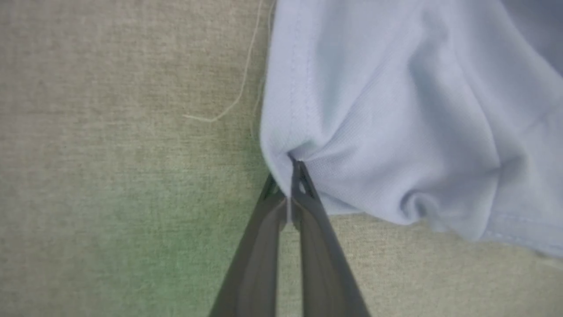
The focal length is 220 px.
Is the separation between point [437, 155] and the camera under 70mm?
No.
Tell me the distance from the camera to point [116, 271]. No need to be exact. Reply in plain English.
Roughly 87mm from the viewpoint.
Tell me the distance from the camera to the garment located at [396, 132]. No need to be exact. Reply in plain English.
Somewhere near 107mm.
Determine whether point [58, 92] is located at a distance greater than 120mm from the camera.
No.
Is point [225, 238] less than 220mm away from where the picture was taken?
Yes.
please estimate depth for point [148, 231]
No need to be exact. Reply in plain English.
Its depth is about 87mm.
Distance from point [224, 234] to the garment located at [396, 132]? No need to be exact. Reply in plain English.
roughly 93mm
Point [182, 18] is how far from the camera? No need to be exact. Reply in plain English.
Looks like 84mm.
